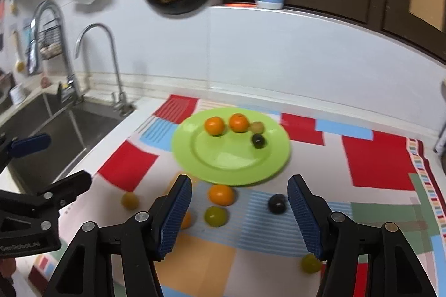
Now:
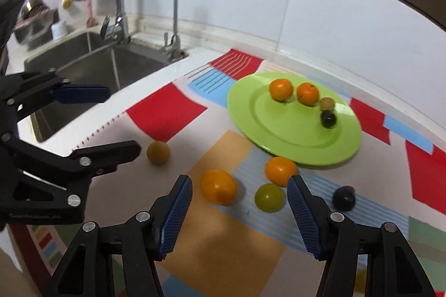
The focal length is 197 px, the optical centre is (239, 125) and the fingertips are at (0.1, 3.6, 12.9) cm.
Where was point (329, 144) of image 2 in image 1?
[262, 162]
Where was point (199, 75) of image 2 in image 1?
[147, 128]
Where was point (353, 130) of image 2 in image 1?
[280, 145]
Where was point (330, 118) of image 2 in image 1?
[259, 140]
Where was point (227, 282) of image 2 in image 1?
[199, 281]
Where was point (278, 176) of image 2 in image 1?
[219, 199]
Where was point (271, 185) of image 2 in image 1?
[215, 206]
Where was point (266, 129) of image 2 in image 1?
[206, 163]
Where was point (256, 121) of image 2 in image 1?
[197, 159]
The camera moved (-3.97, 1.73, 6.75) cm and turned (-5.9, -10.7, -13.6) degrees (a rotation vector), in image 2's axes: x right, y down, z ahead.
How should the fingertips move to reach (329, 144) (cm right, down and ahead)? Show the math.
Same point in image 1: (262, 162)
Lens distortion: too large to triangulate
Depth by eye ≈ 24.9 cm
Right of the camera ≈ 12.4 cm
Down from the camera ≈ 2.7 cm
From the fingertips = (right, down, depth) − fingertips = (12.4, 2.7, 24.9) − (0.1, 3.6, 12.9) = (12.3, -0.9, 12.0) cm
Between the fingers? no
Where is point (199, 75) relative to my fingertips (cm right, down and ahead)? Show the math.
Same point in image 1: (147, 128)
Lens distortion: small
Without the rotation = (147, 128) rotated by (5.9, 10.7, 13.6) degrees = (192, 92)
Disparity in y = 92 − 75 = 17 px
Pixels from centre = 92 − 125 = -33 px
Depth = (focal length × move down − pixels from centre × move ahead) ÷ disparity = (197 × 1.73 − (-33) × 6.75) ÷ 17 = (340.81 − (-222.75)) ÷ 17 = 563.56 ÷ 17 = 33.2 cm
Right of the camera ≈ -7.0 cm
Down from the camera ≈ -8.6 cm
From the fingertips = (right, down, depth) − fingertips = (-7.0, -8.6, 33.2) − (0.1, 3.6, 12.9) = (-7.1, -12.2, 20.3) cm
Between the fingers? no
